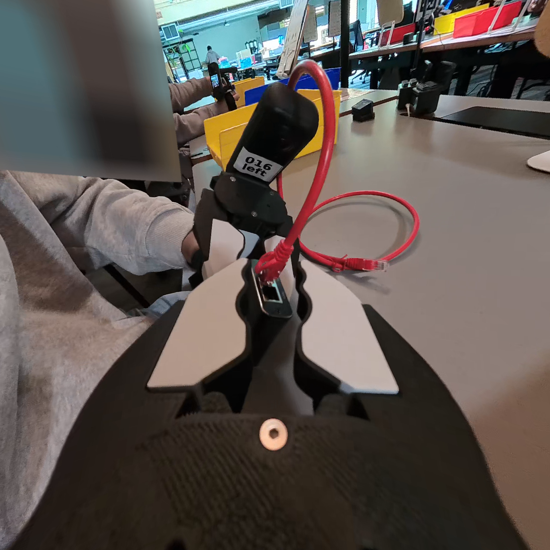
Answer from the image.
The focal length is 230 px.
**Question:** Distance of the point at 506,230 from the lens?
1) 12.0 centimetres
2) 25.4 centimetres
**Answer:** 2)

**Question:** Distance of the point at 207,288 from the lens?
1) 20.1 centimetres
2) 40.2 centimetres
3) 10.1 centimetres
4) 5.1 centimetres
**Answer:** 3)

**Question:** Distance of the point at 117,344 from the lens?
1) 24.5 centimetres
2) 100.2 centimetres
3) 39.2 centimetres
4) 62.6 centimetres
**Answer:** 1)

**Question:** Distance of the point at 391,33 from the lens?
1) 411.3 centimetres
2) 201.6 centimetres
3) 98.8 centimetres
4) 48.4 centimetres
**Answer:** 2)

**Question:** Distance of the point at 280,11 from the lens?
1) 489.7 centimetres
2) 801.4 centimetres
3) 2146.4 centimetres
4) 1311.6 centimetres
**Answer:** 1)

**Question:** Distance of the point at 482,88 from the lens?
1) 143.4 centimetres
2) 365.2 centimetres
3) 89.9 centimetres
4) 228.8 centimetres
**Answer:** 1)

